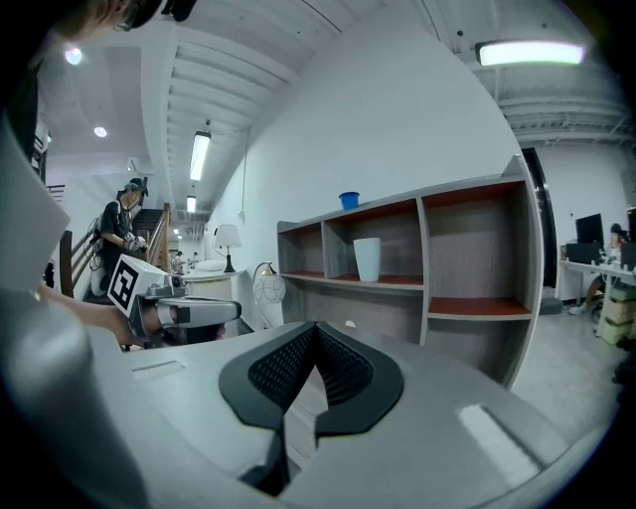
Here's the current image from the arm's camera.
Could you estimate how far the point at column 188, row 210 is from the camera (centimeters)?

~311.6 centimeters

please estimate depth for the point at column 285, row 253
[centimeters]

~74.6 centimeters

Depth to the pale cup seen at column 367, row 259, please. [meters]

~0.407 meters

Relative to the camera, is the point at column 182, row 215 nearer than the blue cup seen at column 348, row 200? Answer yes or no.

no

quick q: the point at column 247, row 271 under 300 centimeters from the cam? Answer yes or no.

yes

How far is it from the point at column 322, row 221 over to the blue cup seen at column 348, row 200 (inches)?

~4.5 inches

